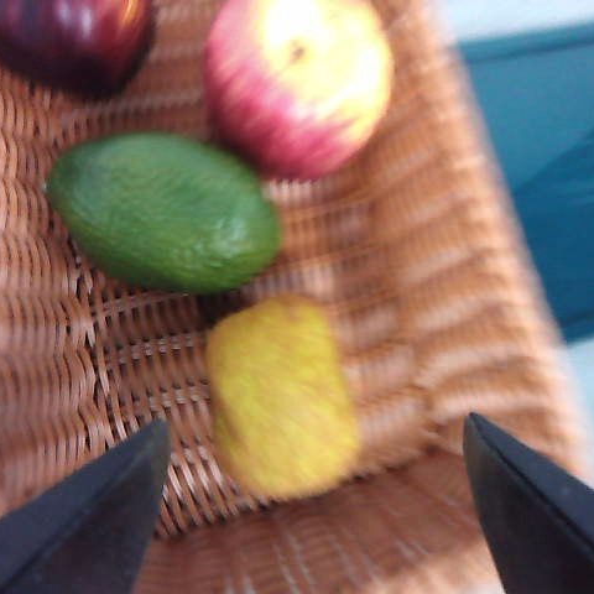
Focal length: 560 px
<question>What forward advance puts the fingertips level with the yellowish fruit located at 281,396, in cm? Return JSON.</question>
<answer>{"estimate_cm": 5.9}</answer>
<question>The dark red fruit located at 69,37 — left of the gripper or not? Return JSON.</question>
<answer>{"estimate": true}</answer>
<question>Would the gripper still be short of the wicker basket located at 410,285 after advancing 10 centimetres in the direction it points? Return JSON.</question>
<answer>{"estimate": true}</answer>
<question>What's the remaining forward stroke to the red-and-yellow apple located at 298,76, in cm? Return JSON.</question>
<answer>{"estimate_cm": 10.0}</answer>
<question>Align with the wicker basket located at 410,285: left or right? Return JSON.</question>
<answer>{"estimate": "right"}</answer>
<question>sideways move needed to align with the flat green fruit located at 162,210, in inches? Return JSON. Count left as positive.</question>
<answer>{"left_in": 2.1}</answer>
